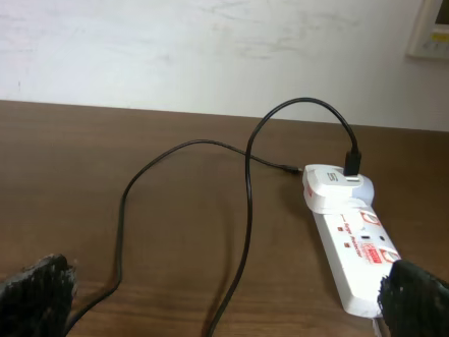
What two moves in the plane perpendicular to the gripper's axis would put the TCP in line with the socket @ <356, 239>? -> You'd move 122 millimetres right and 140 millimetres down.
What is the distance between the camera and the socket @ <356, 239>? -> 323 millimetres.
